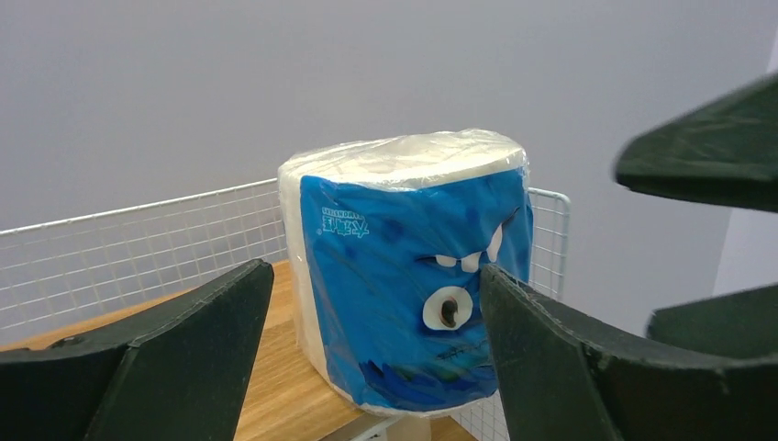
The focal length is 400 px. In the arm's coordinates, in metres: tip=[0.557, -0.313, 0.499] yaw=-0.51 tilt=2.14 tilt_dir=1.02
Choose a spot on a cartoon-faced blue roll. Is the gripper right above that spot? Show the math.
Cartoon-faced blue roll: at (406, 209)
Going straight down, the gripper lands at: (373, 270)
Error right in the image ≈ 0.014 m
Error up in the image ≈ -0.002 m
Image right, in the arm's axes = (cos(yaw), sin(yaw)) = (cos(-0.51), sin(-0.51)) = (0.873, -0.488)
Image up, in the arm's axes = (-sin(yaw), cos(yaw)) = (0.488, 0.873)
Move = error right * image right + error up * image up = 0.014 * (0.873, -0.488) + (-0.002) * (0.488, 0.873) = (0.011, -0.009) m
Target = tip + move = (0.557, -0.313) + (0.011, -0.009) = (0.568, -0.322) m
Distance to move = sqrt(0.011^2 + (-0.009)^2) = 0.014 m
Lined up (within 0.02 m)? 0.014 < 0.02, so yes
